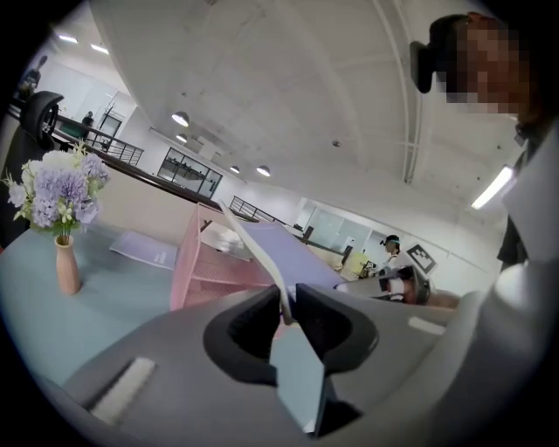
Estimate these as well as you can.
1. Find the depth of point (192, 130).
4.21 m
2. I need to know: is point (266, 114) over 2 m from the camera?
Yes
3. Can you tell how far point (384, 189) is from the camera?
3.02 m
